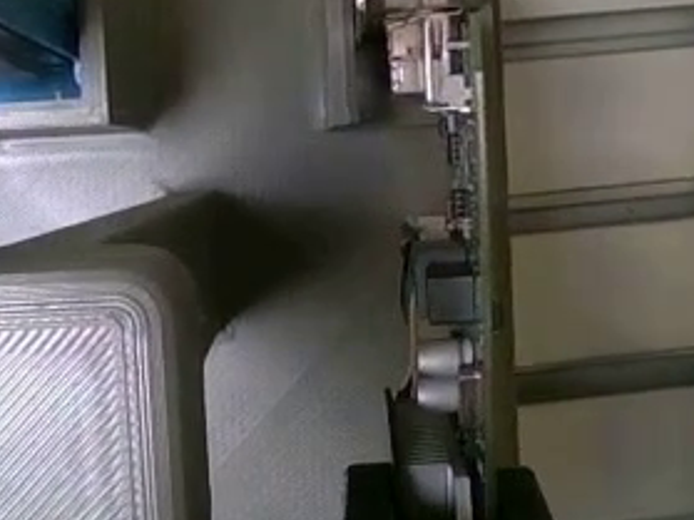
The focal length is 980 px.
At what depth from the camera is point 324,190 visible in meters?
0.216

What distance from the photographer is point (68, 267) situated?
76 millimetres

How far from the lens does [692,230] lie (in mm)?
225

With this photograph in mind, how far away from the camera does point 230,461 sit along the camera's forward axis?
220mm

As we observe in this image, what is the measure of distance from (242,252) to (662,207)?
0.317ft

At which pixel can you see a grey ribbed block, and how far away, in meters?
(6, 434), 0.075 meters

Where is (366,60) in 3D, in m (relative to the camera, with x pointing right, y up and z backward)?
(0.004, 0.037, -0.178)

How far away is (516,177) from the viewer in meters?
0.222

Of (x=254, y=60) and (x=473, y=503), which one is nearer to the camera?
(x=473, y=503)

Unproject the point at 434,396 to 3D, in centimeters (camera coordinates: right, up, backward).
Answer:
(1.3, -2.0, -14.9)

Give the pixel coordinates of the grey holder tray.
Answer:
(222, 162)

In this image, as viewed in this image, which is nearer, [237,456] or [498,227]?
[498,227]

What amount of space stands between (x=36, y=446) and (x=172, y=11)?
153 mm

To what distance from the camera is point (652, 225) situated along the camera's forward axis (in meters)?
0.224

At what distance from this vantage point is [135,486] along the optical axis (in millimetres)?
76

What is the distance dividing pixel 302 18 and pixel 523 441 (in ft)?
0.358

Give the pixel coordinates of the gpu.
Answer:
(483,215)

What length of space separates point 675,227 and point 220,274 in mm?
104

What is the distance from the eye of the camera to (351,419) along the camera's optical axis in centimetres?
22.1

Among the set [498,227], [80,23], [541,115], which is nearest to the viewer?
[498,227]
